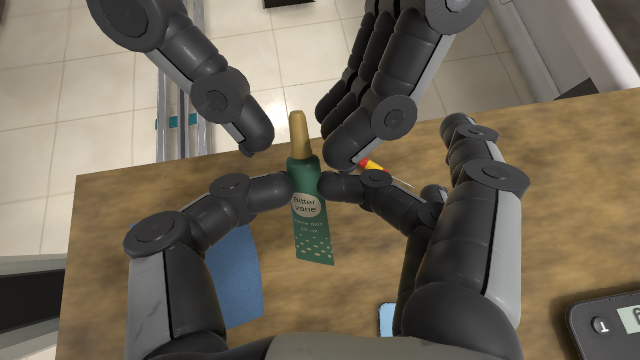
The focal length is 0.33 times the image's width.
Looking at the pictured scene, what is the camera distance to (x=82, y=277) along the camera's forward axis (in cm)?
28.4

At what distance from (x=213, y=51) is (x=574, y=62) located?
5.119 ft

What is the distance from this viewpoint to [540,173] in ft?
1.01

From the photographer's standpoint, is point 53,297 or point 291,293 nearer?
point 291,293

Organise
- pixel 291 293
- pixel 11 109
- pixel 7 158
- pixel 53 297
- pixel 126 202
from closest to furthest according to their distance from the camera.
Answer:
1. pixel 291 293
2. pixel 126 202
3. pixel 53 297
4. pixel 7 158
5. pixel 11 109

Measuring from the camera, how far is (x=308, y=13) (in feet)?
4.47

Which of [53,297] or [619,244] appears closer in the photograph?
[619,244]

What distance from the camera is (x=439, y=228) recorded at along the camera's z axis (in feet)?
0.19

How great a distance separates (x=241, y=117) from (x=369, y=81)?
5.4 cm

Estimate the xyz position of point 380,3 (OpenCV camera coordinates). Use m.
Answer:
(0.023, -0.068, 0.088)

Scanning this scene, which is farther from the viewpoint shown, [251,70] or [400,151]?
[251,70]

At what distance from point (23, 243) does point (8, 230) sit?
10.8 centimetres

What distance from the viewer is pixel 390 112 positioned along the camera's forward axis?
0.07 m

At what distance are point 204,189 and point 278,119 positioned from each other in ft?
3.05

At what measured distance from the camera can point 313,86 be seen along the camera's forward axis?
1228 millimetres

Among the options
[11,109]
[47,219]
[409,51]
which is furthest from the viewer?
[11,109]

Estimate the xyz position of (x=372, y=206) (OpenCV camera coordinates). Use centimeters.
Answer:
(2.5, 1.2, 10.7)

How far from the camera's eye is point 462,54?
4.153 feet

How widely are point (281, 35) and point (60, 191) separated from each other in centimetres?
138.3

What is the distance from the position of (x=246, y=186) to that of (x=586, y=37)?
60.2 cm

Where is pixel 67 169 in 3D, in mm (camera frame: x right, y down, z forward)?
(-1252, -52, 1128)

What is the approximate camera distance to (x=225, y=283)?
0.28 m

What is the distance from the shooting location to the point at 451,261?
46mm
